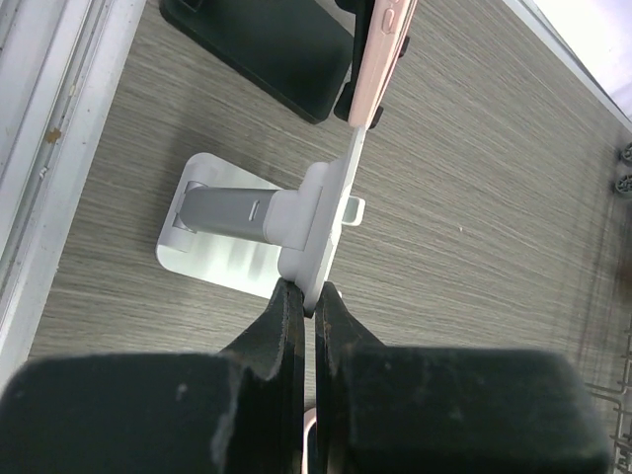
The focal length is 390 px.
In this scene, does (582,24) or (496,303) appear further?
(582,24)

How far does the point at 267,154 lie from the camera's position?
0.24m

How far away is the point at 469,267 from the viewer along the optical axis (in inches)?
13.70

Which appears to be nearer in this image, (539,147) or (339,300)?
(339,300)

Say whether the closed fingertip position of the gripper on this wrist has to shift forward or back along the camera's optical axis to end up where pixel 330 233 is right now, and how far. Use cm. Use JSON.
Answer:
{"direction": "back", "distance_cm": 3.0}

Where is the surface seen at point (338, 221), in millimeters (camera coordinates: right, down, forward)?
(7, -5, 120)

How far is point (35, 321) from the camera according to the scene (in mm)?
181

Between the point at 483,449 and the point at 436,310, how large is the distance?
0.31 meters

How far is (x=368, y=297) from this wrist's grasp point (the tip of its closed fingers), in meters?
0.15

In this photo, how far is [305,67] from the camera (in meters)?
0.25

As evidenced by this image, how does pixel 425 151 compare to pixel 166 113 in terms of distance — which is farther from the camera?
pixel 425 151

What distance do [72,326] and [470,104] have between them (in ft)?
1.13

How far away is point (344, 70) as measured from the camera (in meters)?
0.27

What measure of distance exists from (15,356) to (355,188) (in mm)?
216

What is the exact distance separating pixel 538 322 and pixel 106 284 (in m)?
0.41

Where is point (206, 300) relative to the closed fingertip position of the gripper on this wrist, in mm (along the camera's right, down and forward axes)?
(-60, 17, 74)

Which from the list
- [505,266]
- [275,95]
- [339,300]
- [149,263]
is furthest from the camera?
[505,266]

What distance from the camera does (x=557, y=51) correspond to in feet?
1.40

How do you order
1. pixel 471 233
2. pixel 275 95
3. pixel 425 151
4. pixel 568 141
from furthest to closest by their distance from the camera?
1. pixel 568 141
2. pixel 471 233
3. pixel 425 151
4. pixel 275 95

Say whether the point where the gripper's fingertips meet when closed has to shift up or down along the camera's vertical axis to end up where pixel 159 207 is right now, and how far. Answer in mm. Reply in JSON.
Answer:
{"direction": "up", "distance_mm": 35}

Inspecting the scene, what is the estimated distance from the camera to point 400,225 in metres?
0.30

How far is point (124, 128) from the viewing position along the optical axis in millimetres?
200

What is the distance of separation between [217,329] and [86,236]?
8.6 centimetres

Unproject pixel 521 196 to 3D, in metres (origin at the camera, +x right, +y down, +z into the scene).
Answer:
(0.208, -0.044, 0.391)

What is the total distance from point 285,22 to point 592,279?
0.47 m

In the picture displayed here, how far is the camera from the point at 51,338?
7.25 inches

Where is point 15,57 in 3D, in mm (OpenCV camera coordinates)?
(-154, -93, 196)
